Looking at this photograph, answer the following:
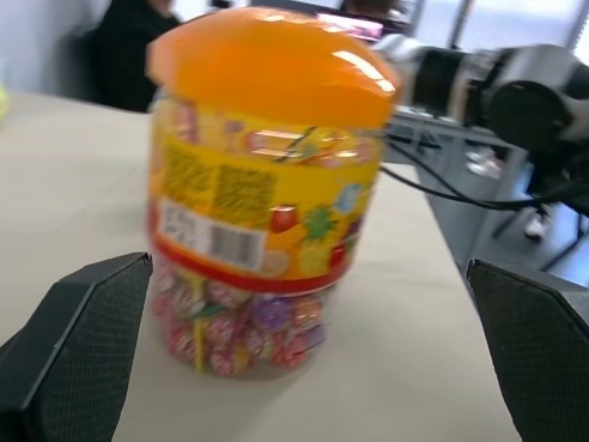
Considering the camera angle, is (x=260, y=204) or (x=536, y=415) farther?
(x=260, y=204)

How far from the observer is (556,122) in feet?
1.04

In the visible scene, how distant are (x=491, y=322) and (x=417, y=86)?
30.7cm

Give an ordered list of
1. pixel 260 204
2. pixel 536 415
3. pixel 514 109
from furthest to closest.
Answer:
pixel 514 109 > pixel 260 204 > pixel 536 415

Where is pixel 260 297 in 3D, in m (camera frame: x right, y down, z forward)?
(-0.016, 0.037, 0.226)

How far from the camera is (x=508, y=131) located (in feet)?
1.10

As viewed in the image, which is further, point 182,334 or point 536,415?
point 182,334

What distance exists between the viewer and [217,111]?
0.630 feet

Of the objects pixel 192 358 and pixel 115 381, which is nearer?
pixel 115 381

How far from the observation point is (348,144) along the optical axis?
0.20 m

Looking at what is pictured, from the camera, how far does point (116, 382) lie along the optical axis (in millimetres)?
78

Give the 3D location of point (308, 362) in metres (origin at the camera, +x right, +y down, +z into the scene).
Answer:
(0.008, 0.086, 0.285)

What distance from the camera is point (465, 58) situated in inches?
14.14

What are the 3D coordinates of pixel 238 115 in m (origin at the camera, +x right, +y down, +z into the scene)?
(-0.022, -0.042, 0.190)

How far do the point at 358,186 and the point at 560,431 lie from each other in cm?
15.5

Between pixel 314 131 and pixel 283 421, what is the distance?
14.9cm

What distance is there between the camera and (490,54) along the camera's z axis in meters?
0.35

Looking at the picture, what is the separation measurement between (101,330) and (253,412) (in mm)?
192

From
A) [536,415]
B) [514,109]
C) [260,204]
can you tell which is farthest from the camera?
[514,109]

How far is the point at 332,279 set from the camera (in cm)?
23.8

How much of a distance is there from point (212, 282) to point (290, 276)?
0.121 feet

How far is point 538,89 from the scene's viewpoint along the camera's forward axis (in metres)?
0.32

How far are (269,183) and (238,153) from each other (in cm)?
1.7
